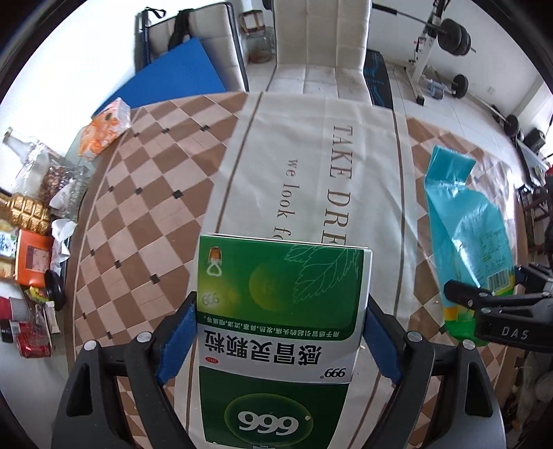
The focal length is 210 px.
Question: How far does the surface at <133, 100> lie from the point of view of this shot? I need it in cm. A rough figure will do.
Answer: 49 cm

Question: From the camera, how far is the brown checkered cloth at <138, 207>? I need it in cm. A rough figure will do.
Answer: 27 cm

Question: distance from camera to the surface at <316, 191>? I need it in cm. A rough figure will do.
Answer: 25 cm

